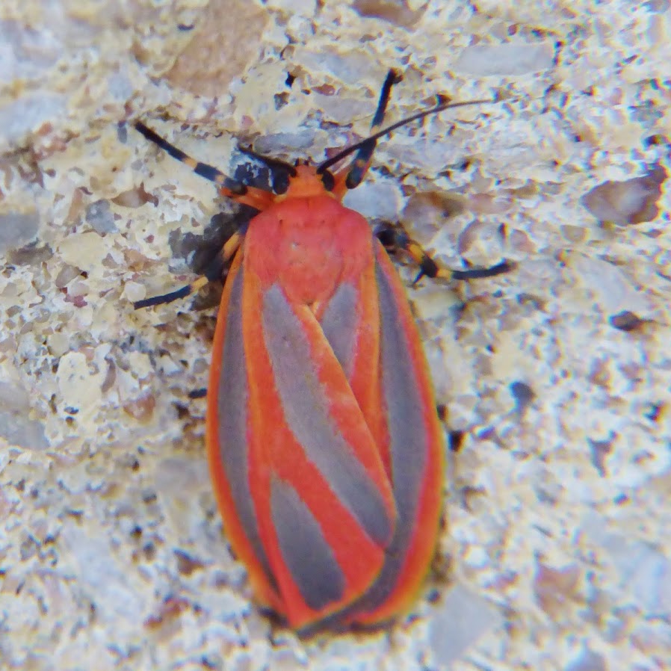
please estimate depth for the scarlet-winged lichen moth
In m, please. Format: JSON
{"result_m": 0.018}
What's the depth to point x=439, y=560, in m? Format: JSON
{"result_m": 0.019}
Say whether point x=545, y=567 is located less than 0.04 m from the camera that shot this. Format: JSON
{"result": true}
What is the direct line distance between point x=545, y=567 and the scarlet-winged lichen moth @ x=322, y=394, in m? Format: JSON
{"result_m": 0.007}
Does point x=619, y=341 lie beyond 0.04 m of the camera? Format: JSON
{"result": false}
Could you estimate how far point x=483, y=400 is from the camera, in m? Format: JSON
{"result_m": 0.019}
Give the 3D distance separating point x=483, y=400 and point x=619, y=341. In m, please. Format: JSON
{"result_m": 0.004}
